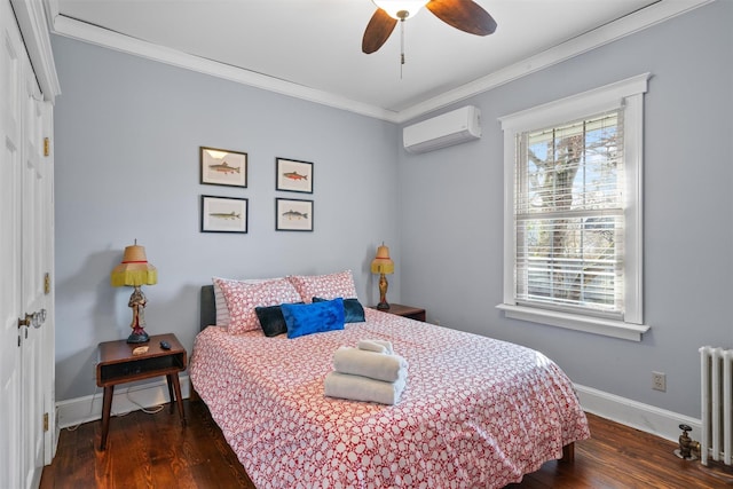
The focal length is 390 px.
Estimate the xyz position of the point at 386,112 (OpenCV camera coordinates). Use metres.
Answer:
(0.22, -1.45, 4.34)

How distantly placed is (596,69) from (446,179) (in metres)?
1.52

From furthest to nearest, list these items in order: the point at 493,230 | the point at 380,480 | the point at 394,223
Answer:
the point at 394,223
the point at 493,230
the point at 380,480

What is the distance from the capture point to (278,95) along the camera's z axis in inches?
142

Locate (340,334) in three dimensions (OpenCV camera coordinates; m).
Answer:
(-0.19, 0.65, 2.83)

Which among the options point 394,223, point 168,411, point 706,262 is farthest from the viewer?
point 394,223

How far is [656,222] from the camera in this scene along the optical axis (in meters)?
2.54

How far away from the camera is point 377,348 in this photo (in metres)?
1.88

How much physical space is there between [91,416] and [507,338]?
323 cm

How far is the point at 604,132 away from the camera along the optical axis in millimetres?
2779

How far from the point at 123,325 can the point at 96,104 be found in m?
1.58

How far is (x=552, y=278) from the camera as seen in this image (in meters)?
3.12

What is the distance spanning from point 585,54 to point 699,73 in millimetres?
743

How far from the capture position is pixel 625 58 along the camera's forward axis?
267 centimetres

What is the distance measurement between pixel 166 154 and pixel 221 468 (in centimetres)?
225

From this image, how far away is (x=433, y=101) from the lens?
397 cm

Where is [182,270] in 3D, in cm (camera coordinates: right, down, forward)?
(-145, 21, 310)

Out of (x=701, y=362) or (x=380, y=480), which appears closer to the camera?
(x=380, y=480)

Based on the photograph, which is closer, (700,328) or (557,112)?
(700,328)

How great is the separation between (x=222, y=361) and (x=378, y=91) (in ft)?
9.12

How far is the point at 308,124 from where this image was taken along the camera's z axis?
12.5 ft

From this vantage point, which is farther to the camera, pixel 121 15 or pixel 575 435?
pixel 121 15

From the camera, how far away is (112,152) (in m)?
2.83
